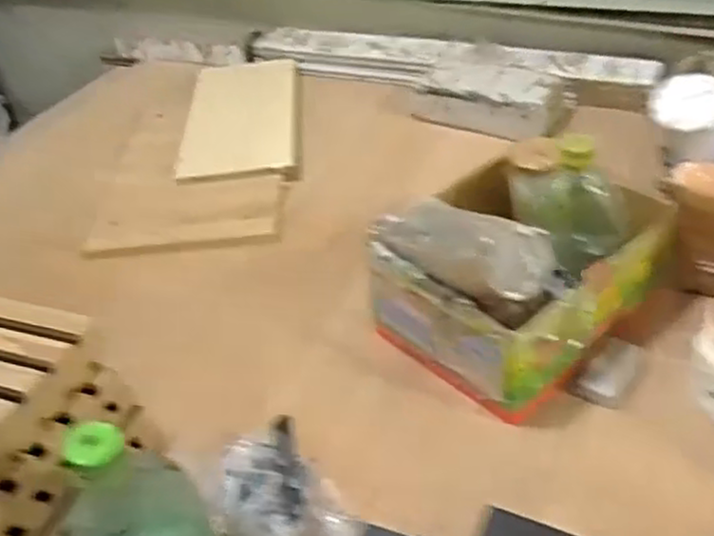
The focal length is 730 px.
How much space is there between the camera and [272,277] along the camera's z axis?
811 mm

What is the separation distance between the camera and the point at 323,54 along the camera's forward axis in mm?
1170

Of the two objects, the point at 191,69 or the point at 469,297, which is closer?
the point at 469,297

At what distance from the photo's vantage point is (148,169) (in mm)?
996

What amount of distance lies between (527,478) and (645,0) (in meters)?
1.067

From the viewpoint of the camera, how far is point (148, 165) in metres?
1.002

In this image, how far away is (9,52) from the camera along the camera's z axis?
59.25 inches

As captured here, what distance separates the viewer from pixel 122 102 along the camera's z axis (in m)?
1.177

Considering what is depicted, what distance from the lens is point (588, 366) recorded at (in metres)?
0.664

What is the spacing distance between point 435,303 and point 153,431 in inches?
10.50

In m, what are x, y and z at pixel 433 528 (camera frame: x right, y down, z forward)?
(0.059, 0.199, 0.568)

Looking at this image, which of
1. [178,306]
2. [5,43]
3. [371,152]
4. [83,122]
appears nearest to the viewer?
[178,306]

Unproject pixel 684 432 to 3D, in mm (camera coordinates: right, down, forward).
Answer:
(271, 136, 608)

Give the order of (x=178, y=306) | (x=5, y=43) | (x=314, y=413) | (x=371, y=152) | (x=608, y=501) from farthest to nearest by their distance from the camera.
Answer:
1. (x=5, y=43)
2. (x=371, y=152)
3. (x=178, y=306)
4. (x=314, y=413)
5. (x=608, y=501)

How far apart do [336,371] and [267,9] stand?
2.779ft

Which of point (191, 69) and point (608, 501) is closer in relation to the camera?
point (608, 501)

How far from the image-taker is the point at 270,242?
2.876ft

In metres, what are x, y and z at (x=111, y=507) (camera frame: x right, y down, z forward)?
(-0.146, 0.142, 0.445)

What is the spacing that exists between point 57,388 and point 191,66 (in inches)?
32.04

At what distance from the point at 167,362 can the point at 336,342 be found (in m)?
0.161

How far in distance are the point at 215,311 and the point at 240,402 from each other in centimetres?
12.5

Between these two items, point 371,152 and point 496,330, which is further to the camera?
point 371,152

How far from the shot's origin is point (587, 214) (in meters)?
0.671
